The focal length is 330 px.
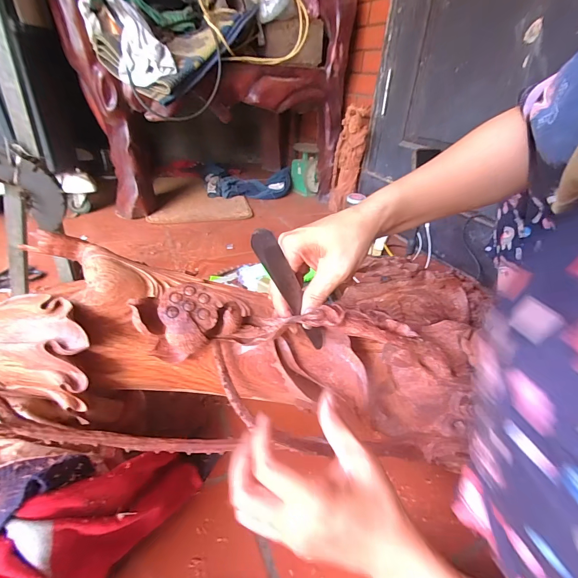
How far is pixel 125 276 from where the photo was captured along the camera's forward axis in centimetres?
30.6

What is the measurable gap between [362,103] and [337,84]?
119 mm

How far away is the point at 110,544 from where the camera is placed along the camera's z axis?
30.3 centimetres

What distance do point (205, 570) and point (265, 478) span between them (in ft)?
0.749

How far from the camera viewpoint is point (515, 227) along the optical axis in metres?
0.489

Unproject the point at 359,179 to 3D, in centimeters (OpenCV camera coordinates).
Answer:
(26.8, -41.5, 125.1)

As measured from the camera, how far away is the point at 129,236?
1.020m

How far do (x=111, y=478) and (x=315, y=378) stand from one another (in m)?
0.209

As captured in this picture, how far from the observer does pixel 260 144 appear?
1.814 meters

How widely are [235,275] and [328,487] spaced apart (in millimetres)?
585

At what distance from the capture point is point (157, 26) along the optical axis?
93.6 centimetres

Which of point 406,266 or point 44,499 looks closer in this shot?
point 44,499

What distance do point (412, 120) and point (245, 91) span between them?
0.530m

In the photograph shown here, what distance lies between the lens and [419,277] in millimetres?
427

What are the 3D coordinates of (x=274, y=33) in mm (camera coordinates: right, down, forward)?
(-48, -835, 1083)

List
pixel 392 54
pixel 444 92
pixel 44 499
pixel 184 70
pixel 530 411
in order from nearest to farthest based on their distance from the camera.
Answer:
pixel 530 411 → pixel 44 499 → pixel 184 70 → pixel 444 92 → pixel 392 54

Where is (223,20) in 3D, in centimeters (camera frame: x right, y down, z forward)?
(-18.9, -77.9, 95.9)

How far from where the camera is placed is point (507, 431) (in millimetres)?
137

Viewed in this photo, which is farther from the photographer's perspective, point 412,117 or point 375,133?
point 375,133

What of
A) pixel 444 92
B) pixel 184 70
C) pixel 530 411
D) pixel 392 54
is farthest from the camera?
pixel 392 54

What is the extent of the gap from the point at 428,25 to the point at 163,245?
3.246 ft

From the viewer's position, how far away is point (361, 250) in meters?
0.284

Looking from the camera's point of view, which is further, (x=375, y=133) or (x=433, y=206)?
(x=375, y=133)
